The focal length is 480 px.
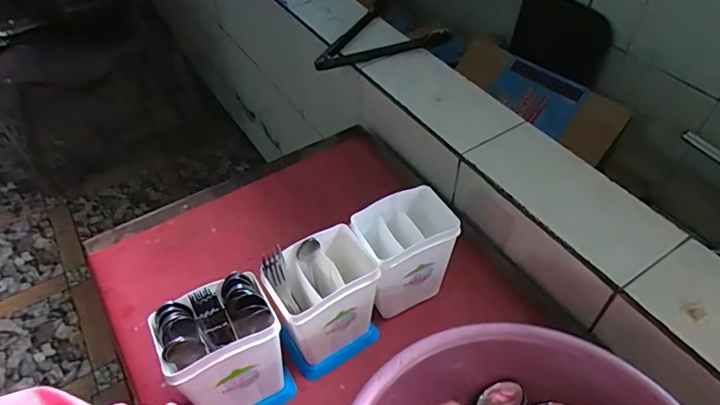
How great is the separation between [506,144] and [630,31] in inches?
42.70

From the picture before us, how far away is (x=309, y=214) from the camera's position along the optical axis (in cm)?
86.5

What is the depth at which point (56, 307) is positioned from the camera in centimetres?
147.1

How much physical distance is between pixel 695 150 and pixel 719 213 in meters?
0.21

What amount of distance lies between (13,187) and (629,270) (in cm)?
196.7

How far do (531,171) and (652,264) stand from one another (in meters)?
0.22

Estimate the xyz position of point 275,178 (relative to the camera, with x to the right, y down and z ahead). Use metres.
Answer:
(-0.159, -0.046, 0.908)

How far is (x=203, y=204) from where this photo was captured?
849 millimetres

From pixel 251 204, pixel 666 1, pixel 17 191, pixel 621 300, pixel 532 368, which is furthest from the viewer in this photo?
pixel 17 191

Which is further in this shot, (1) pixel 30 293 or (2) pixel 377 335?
(1) pixel 30 293

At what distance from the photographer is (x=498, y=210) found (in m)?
0.78

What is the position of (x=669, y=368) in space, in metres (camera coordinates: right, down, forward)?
(0.368, 0.198, 0.578)

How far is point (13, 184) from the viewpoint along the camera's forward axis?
1.77m

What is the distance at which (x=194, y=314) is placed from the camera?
1.686 ft

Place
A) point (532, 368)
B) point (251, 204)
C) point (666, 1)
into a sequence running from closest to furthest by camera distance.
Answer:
1. point (532, 368)
2. point (251, 204)
3. point (666, 1)

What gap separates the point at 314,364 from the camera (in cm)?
62.8

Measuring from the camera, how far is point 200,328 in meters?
0.51

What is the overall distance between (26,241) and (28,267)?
0.13 m

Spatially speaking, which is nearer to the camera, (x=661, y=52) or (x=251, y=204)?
(x=251, y=204)

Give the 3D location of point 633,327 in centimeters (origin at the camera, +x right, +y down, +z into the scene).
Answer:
(34.1, 15.6, 60.5)

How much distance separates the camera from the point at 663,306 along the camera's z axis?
0.59m

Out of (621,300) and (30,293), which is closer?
(621,300)

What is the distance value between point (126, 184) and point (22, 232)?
365 mm
